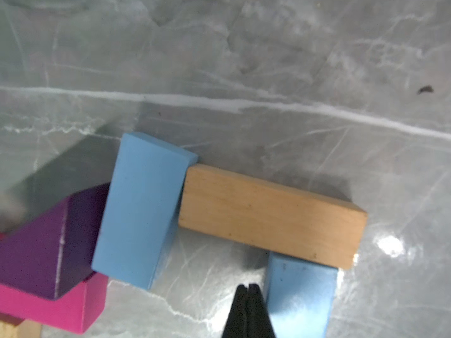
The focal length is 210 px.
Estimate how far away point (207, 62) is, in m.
0.095
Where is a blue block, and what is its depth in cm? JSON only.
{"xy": [138, 226], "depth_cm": 9.1}
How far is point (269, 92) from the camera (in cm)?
9.5
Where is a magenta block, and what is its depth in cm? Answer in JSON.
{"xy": [71, 313], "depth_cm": 9.9}
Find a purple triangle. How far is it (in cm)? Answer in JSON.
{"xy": [39, 261], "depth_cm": 8.0}
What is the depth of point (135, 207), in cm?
9.0
